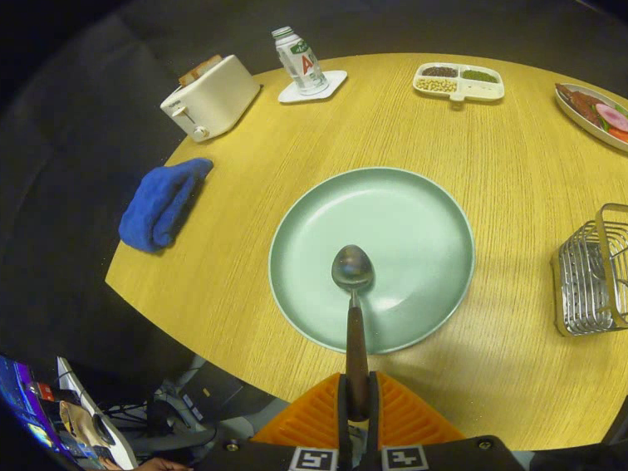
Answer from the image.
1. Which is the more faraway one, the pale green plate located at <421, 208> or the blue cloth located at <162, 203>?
blue cloth
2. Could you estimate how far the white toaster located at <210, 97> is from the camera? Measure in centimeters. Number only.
45.2
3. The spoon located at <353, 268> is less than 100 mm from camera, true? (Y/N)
N
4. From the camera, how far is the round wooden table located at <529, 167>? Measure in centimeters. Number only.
24.2
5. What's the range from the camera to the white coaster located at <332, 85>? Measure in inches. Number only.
18.7
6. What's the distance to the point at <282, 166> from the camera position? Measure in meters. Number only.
0.396
